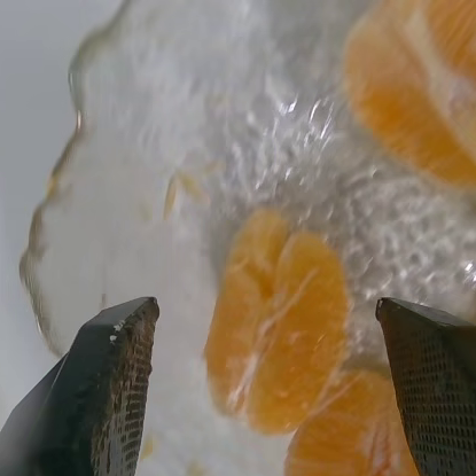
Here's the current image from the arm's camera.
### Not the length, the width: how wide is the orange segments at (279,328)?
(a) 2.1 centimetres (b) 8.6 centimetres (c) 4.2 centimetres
(c) 4.2 centimetres

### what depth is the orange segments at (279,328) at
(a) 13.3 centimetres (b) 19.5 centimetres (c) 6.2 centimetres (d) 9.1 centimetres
(a) 13.3 centimetres

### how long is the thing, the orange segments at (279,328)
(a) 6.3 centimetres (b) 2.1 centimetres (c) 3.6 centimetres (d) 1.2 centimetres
(a) 6.3 centimetres

